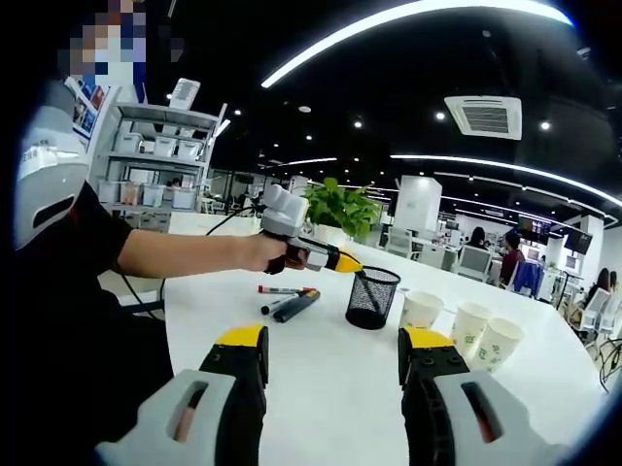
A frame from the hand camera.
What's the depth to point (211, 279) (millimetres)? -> 406 mm.
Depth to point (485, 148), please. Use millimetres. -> 2695 mm.
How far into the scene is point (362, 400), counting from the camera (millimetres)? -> 173 mm.
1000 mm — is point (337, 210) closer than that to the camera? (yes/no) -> Yes.
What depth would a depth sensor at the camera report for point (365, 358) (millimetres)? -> 254 mm.
